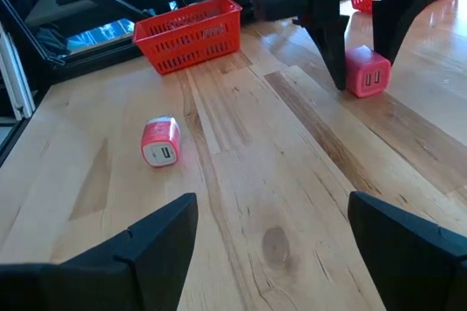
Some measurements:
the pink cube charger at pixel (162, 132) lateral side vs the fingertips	left
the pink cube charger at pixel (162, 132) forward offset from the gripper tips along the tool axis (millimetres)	137
